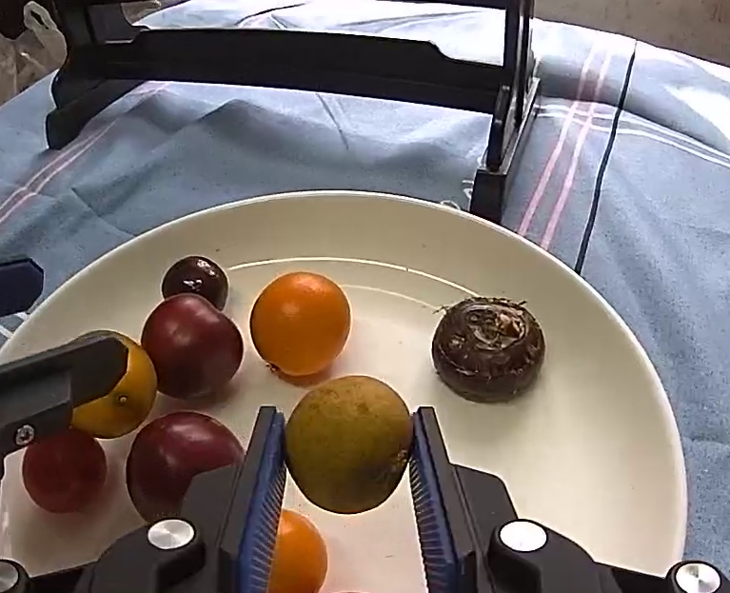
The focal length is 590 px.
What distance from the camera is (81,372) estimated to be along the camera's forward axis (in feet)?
0.425

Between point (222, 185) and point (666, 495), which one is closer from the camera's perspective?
point (666, 495)

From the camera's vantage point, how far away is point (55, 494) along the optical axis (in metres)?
0.169

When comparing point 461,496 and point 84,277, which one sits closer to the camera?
point 461,496

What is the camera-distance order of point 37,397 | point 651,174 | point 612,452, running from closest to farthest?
1. point 37,397
2. point 612,452
3. point 651,174

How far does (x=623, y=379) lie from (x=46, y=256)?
0.300m

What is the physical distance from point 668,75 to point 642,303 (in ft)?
0.911

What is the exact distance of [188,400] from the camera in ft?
0.732

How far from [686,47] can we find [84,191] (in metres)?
0.939

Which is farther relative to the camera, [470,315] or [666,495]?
[470,315]

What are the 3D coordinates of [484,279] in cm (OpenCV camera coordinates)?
(5.0, -0.7, 24.0)

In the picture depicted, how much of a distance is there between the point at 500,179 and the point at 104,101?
34.3 centimetres

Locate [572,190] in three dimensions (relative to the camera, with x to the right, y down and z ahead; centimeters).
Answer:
(12.0, -6.0, 32.1)

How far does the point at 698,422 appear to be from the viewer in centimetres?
20.6

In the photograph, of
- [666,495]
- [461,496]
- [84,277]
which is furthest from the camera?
[84,277]

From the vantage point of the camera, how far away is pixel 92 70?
1.392 feet

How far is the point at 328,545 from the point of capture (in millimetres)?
180

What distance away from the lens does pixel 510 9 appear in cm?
28.5

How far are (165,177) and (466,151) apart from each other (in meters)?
0.191

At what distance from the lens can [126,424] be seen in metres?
0.187

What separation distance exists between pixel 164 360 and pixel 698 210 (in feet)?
0.964

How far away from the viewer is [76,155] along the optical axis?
0.381 metres

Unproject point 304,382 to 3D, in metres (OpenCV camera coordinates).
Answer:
(-0.024, 0.034, 0.227)
